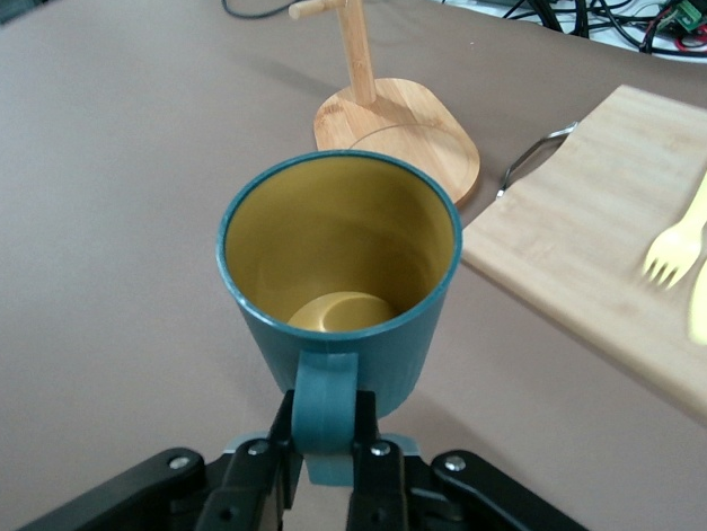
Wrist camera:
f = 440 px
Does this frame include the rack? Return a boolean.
True

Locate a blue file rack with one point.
No blue file rack in view, so I can't say.

